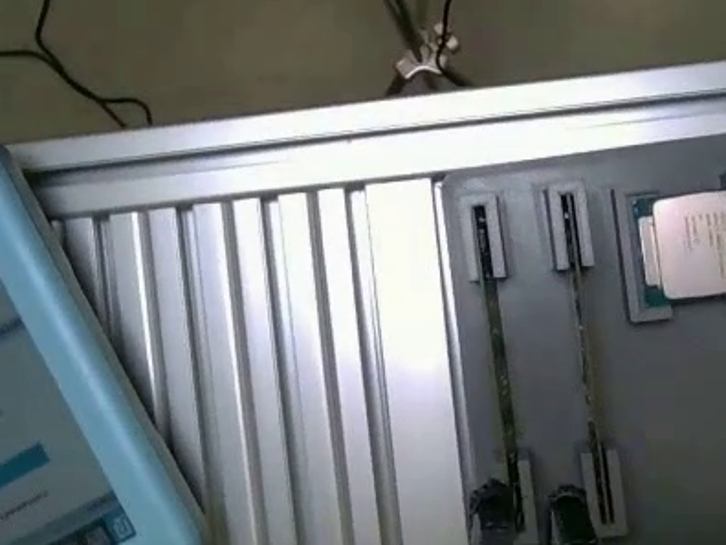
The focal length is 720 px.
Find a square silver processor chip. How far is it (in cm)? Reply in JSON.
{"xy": [708, 246], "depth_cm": 29.4}
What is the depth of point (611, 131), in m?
0.315
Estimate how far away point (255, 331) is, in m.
0.325
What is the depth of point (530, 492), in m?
0.291
